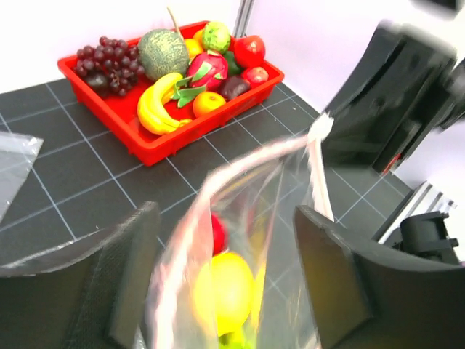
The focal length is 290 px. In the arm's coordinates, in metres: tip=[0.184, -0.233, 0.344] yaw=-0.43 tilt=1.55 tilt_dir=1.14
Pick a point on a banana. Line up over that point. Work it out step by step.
Banana: at (155, 119)
Where the gripper would land: (175, 332)
Offset right in the picture ≈ -0.085 m
Offset up in the picture ≈ 0.351 m
Picture right, in the arm's axes = (cos(yaw), sin(yaw)) = (cos(-0.43), sin(-0.43)) = (0.909, -0.417)
Picture up, in the arm's axes = (-sin(yaw), cos(yaw)) = (0.417, 0.909)
Move = offset right · picture right + offset up · picture up = -0.085 · (0.909, -0.417) + 0.351 · (0.417, 0.909) = (0.069, 0.355) m
Goal = tip + move = (0.184, -0.233) + (0.069, 0.355) = (0.253, 0.122) m
Length of the move = √(0.069² + 0.355²) = 0.362 m
Lined up before moving (within 0.02 m)? 0.362 ≥ 0.02, so no
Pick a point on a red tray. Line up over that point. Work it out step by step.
Red tray: at (139, 139)
Where the gripper would land: (175, 332)
Offset right in the picture ≈ -0.099 m
Offset up in the picture ≈ 0.275 m
Picture right, in the arm's axes = (cos(yaw), sin(yaw)) = (cos(-0.43), sin(-0.43)) = (0.909, -0.417)
Picture up, in the arm's axes = (-sin(yaw), cos(yaw)) = (0.417, 0.909)
Move = offset right · picture right + offset up · picture up = -0.099 · (0.909, -0.417) + 0.275 · (0.417, 0.909) = (0.025, 0.291) m
Goal = tip + move = (0.184, -0.233) + (0.025, 0.291) = (0.209, 0.058) m
Length of the move = √(0.025² + 0.291²) = 0.292 m
Lined up before moving (within 0.02 m)? 0.292 ≥ 0.02, so no
